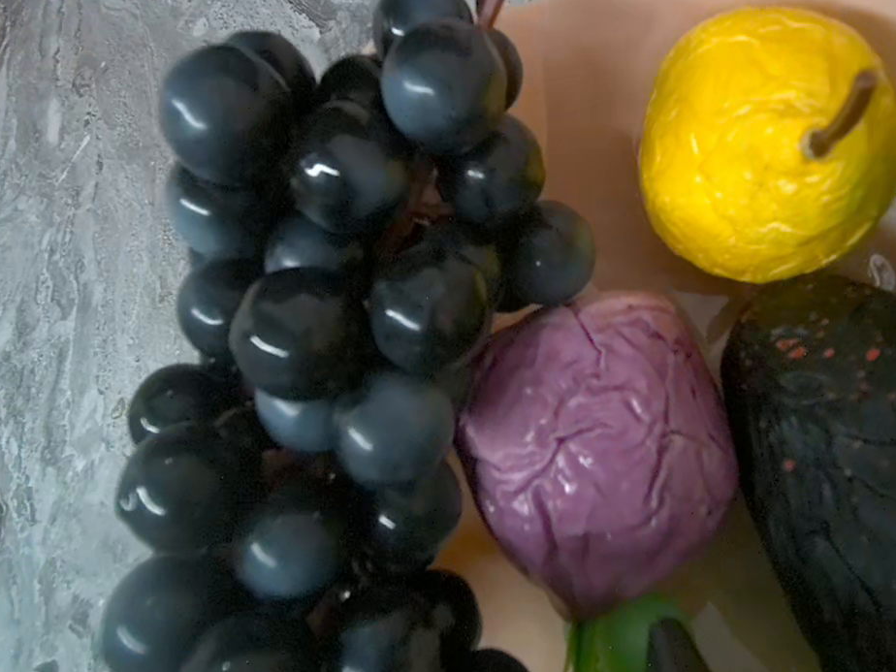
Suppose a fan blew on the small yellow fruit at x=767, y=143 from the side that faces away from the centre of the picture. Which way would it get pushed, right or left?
left
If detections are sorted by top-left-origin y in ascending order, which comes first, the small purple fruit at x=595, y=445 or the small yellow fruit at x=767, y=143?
the small yellow fruit
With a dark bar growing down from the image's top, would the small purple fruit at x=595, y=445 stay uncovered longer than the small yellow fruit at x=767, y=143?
yes
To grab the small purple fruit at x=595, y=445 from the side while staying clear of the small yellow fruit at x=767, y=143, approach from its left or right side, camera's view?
left
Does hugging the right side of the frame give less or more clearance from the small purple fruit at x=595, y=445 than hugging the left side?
less
